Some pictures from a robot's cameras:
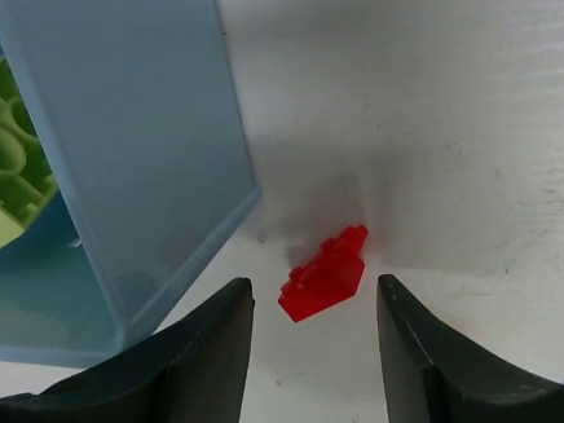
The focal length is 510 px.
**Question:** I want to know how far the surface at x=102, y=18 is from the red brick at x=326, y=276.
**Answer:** 9.1 cm

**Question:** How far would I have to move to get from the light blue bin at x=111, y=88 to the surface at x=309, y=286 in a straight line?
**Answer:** 8.4 cm

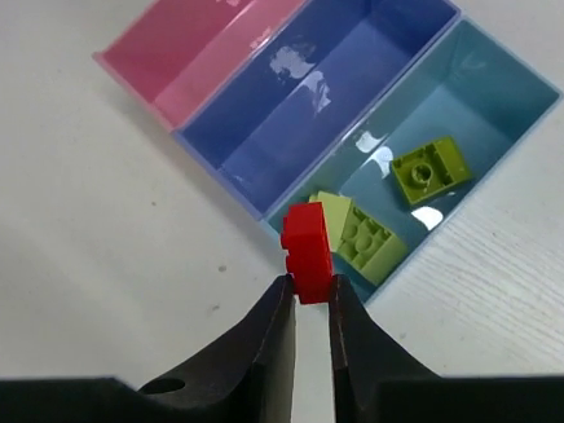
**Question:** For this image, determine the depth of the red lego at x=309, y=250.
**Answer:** 13.6 cm

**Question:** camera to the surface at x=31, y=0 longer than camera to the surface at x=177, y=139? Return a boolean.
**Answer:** true

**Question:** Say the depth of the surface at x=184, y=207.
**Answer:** 37.1 cm

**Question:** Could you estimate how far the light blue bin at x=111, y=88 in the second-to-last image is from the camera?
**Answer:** 9.8 cm

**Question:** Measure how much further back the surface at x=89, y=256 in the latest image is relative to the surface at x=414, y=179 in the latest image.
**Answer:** 6.1 cm

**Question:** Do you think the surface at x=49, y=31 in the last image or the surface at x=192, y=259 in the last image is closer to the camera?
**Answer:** the surface at x=192, y=259 in the last image

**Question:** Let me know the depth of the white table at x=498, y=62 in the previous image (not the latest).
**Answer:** 12.1 cm

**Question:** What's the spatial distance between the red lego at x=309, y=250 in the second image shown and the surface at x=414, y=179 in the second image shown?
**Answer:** 20.0 cm

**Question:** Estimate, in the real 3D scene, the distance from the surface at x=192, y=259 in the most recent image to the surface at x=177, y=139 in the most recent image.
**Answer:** 9.8 cm

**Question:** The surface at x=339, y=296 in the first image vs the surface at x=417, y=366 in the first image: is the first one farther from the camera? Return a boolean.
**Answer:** true

